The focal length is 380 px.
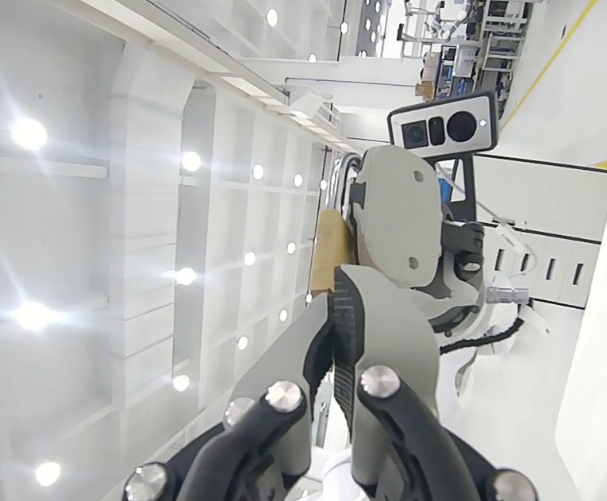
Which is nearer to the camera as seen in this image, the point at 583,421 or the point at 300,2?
the point at 583,421

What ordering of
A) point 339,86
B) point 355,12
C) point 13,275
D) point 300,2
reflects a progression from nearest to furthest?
point 13,275 < point 339,86 < point 300,2 < point 355,12

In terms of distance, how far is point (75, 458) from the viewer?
4917 millimetres

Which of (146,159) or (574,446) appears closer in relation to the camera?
(574,446)

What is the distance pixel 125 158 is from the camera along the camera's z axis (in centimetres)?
471.5

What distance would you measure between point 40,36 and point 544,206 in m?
4.830

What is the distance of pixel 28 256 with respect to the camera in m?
4.191

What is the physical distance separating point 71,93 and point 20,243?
174.0 centimetres

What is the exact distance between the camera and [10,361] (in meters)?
4.165

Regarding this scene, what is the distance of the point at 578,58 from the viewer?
3171mm

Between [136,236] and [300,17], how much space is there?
15.455 ft

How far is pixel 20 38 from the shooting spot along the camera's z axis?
3.806 metres

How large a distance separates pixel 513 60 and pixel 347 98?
238.5 cm

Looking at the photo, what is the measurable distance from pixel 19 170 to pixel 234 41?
3339mm

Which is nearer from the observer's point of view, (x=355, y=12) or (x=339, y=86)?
(x=339, y=86)

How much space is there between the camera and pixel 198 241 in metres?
5.996

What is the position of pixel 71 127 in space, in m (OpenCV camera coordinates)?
(-2.578, -1.396, 4.374)

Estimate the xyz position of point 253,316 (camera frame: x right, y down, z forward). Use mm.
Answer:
(-899, 1261, 7415)

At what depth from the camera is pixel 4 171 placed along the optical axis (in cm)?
390.6

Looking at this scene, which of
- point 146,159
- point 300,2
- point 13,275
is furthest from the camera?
point 300,2

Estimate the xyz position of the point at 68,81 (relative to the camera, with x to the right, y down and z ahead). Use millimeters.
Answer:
(-2544, -1859, 4265)

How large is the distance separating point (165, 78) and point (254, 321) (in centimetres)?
440.4

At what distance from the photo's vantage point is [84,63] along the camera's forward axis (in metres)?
4.381
